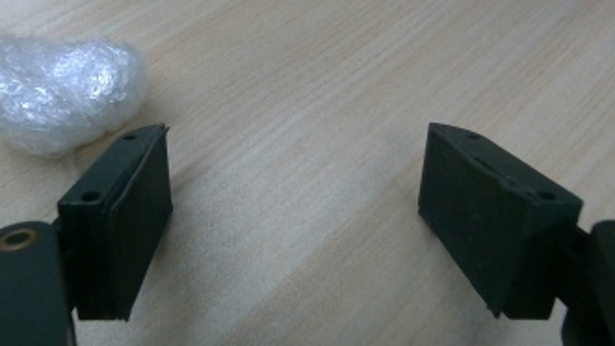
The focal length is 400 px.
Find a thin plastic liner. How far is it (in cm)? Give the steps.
Pixel: (56, 93)
Opposite edges: (50, 155), (58, 44)
Size in pixels = sqrt((58 - 50)^2 + (155 - 44)^2) = 111 px
Real size: about 3.0 cm
Depth = focal length * real size / size in pixels = 400 * 3.0 / 111 = 10.8 cm
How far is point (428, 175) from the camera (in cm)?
9.0
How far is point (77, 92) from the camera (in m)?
0.10
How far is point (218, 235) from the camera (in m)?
0.10
